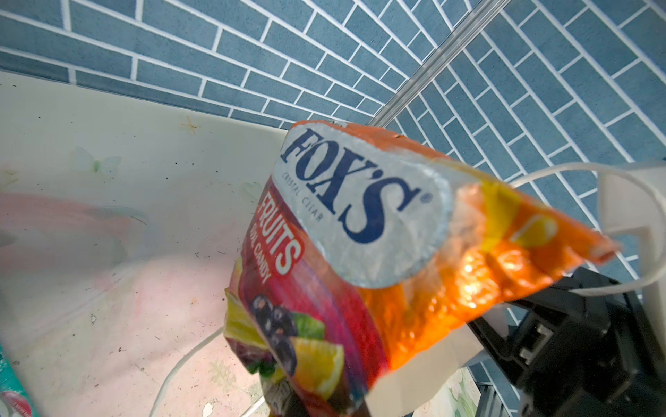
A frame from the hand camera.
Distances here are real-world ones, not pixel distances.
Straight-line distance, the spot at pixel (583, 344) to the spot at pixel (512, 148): 53.0 cm.
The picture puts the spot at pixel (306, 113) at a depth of 54.7 cm.
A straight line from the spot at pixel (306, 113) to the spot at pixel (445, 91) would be 36.2 cm long.
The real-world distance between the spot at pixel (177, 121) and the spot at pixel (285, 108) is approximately 21.6 cm.
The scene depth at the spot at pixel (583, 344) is 12.6 cm.
